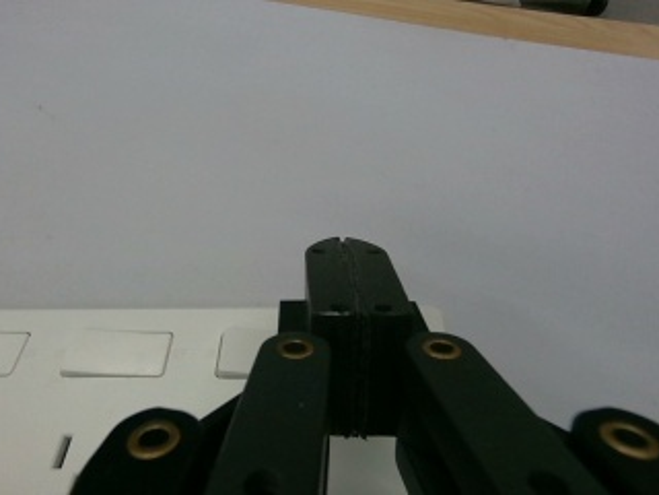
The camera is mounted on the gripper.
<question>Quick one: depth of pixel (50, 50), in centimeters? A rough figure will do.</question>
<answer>30 centimeters.</answer>
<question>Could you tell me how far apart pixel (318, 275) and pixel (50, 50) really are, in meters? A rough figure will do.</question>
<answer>0.32 meters.</answer>
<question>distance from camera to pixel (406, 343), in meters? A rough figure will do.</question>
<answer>0.07 meters.</answer>
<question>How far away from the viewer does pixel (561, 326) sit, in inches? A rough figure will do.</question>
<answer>6 inches.</answer>
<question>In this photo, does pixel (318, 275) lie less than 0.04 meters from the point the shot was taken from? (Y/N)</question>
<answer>N.</answer>
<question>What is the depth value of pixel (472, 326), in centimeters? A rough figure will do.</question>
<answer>15 centimeters.</answer>
